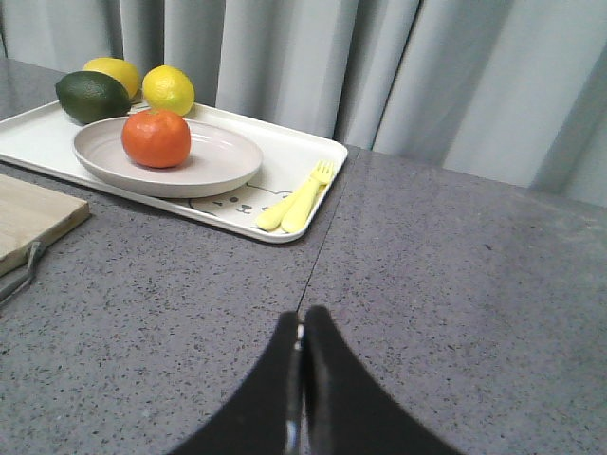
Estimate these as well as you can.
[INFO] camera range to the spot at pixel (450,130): 0.63 meters
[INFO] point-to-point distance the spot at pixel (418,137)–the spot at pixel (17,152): 0.49 meters
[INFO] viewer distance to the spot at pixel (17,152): 0.52 meters
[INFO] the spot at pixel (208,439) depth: 0.06 meters
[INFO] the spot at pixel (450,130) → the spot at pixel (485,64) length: 0.09 meters
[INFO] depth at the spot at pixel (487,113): 0.60 meters
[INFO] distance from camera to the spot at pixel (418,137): 0.64 meters
